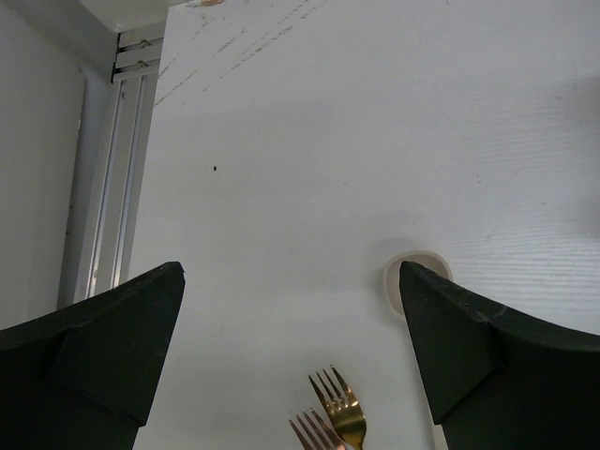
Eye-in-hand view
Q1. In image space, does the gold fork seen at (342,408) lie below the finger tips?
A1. yes

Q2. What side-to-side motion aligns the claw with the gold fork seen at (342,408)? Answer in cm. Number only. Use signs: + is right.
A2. 3.4

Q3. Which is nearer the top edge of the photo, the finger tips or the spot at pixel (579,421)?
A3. the finger tips

